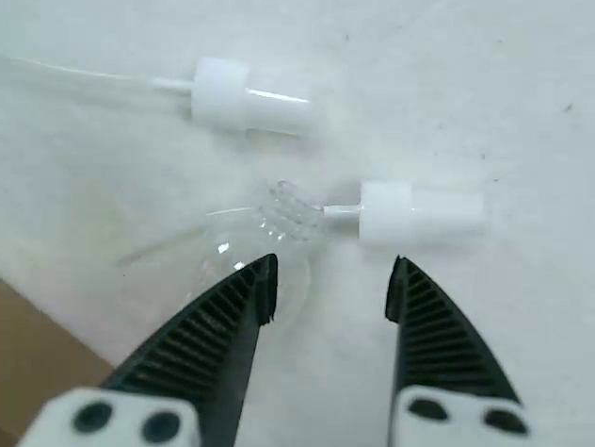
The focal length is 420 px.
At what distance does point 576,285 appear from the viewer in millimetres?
159

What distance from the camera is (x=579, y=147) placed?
0.151 m

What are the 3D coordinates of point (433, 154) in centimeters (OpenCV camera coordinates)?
(5.1, -2.6, 15.8)

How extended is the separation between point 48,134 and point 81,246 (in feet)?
0.162

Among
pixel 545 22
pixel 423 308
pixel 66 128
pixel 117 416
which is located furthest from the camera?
pixel 66 128

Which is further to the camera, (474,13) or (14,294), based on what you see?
(14,294)

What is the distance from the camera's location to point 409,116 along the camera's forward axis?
0.158 metres

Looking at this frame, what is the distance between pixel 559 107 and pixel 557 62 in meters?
0.016

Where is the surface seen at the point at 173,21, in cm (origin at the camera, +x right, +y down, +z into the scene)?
(-4.7, -7.7, 16.3)

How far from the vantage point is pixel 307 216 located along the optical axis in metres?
0.170

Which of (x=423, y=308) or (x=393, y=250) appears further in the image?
(x=393, y=250)

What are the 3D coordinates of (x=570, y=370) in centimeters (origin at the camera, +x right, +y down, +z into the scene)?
(10.7, 5.8, 16.5)

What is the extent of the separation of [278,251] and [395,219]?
2.01 inches

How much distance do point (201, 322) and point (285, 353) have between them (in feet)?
0.286

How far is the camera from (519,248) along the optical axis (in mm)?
160

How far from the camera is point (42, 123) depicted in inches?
7.13

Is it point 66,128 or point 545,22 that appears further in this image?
point 66,128

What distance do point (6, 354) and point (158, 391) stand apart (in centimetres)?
11.9

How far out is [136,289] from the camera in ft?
0.617

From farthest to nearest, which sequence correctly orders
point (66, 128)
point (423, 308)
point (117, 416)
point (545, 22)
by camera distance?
point (66, 128) > point (545, 22) > point (423, 308) > point (117, 416)

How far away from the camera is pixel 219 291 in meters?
0.115

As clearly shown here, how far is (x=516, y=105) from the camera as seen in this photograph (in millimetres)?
152

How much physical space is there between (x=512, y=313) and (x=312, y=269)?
8.0 centimetres
